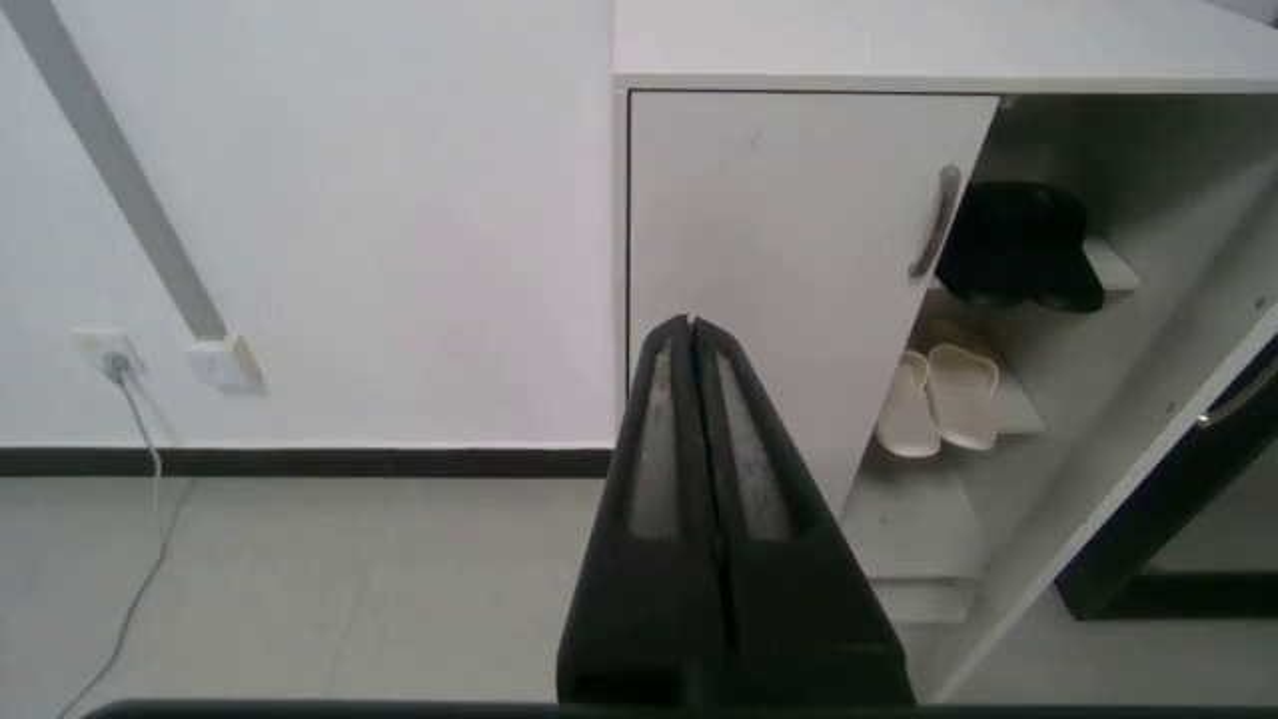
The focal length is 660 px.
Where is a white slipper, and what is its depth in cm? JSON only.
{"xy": [965, 370], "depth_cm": 91.2}
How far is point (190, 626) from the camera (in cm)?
107.6
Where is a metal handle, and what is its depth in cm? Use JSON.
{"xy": [951, 176], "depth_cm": 52.8}
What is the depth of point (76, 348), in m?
1.060
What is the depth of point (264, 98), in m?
0.797
